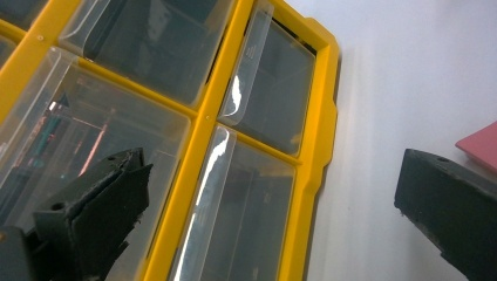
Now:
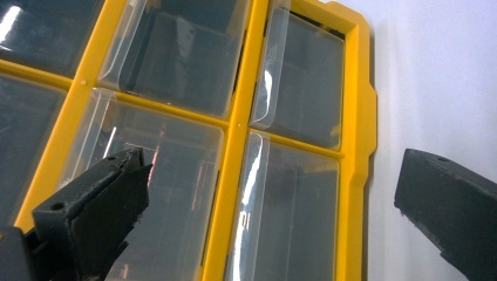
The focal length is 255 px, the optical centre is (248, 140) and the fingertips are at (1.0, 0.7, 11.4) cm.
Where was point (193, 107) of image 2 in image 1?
[162, 90]
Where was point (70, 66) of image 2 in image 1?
[25, 15]
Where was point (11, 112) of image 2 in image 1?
out of view
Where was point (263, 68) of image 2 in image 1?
[239, 66]
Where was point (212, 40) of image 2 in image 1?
[187, 28]
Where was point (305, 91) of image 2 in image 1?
[274, 97]
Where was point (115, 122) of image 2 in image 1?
[68, 90]
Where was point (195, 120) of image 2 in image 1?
[162, 103]
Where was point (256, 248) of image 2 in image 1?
[207, 244]
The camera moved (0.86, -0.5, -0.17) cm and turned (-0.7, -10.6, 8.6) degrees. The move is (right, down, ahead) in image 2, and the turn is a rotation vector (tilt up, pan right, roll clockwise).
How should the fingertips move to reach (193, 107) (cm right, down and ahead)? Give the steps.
Match in image 1: (162, 90)
Lens distortion: small
Corrected for the turn = (162, 90) rotated by (0.7, 10.6, -8.6) degrees = (205, 99)
Parallax in x = 205 - 193 = 12 px
Pixels from centre = 205 - 248 = -43 px
Depth = (focal length × move right - pixels from centre × move ahead) / parallax = (255 × 0.86 - (-43) × (-0.17)) / 12 = (219.3 - 7.31) / 12 = 211.99 / 12 = 17.7 cm
Right of the camera = (x - centre x) × depth / focal length = (193 - 248) × 17.7 / 255 = -3.8 cm
Down from the camera = (y - centre y) × depth / focal length = (107 - 140) × 17.7 / 255 = -2.3 cm
From the fingertips = (right, down, depth) - fingertips = (-3.8, -2.3, 17.7) - (1.0, 0.7, 11.4) = (-4.8, -3.0, 6.3) cm
Would the fingertips close on that exact spot? no
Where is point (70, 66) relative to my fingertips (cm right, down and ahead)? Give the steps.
Match in image 1: (25, 15)
Lens distortion: small
Corrected for the turn = (25, 15) rotated by (0.7, 10.6, -8.6) degrees = (83, 55)
Parallax in x = 83 - 70 = 13 px
Pixels from centre = 83 - 248 = -165 px
Depth = (focal length × move right - pixels from centre × move ahead) / parallax = (255 × 0.86 - (-165) × (-0.17)) / 13 = (219.3 - 28.05) / 13 = 191.25 / 13 = 14.7 cm
Right of the camera = (x - centre x) × depth / focal length = (70 - 248) × 14.7 / 255 = -10.3 cm
Down from the camera = (y - centre y) × depth / focal length = (66 - 140) × 14.7 / 255 = -4.3 cm
From the fingertips = (right, down, depth) - fingertips = (-10.3, -4.3, 14.7) - (1.0, 0.7, 11.4) = (-11.3, -5.0, 3.3) cm
Would the fingertips close on that exact spot? no
